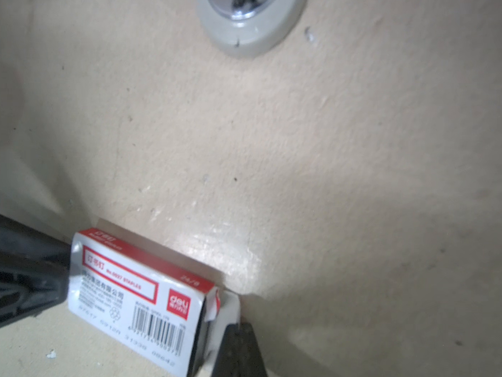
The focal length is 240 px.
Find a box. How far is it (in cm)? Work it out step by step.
Position in the image: (152, 304)
Endpoints: (118, 340), (158, 256)
Size in the image = √((158 − 118)² + (340 − 256)²) = 93 px
Actual size ≈ 3.9 cm
Distance from the camera = focal length × actual size / size in the image = 240 × 3.9 / 93 = 10.1 cm
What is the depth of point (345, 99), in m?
0.077
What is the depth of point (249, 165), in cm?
9.0
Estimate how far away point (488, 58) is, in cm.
6.4
